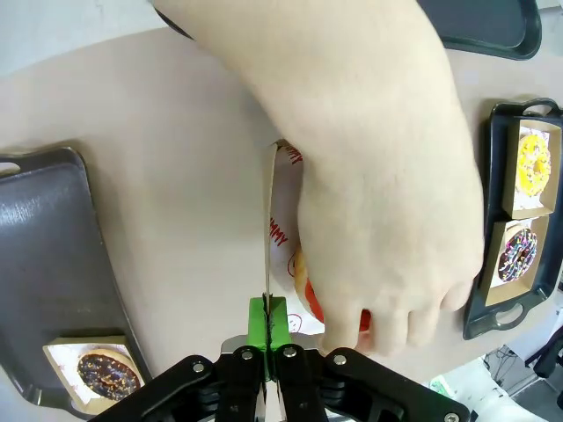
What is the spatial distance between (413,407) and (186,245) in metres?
0.31

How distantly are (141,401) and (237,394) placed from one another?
2.8cm

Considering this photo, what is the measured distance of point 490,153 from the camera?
355 mm

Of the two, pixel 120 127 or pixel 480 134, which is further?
pixel 480 134

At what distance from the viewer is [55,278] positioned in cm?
32.9

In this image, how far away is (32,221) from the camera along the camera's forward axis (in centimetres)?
30.4

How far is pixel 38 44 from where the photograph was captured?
0.25m

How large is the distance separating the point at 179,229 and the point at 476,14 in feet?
1.58

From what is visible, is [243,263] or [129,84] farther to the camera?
[243,263]

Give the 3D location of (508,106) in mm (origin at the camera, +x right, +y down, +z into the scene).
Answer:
(329, -157, 348)

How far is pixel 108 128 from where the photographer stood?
297 mm

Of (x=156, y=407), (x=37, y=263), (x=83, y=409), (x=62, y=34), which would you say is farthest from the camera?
(x=83, y=409)

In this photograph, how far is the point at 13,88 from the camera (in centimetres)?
25.6

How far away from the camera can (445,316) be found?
0.46m

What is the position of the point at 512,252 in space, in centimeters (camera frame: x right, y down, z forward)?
(36.6, 5.5, 39.7)

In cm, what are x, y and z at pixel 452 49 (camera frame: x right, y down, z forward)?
(23.2, -22.0, 33.3)

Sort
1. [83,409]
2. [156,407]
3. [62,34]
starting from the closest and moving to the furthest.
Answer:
[156,407] → [62,34] → [83,409]

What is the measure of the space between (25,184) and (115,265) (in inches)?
5.92

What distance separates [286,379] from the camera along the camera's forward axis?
87 millimetres

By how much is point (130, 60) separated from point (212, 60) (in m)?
0.09

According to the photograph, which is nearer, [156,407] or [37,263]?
[156,407]

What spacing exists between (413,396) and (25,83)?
426mm

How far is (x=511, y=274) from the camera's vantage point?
16.24 inches
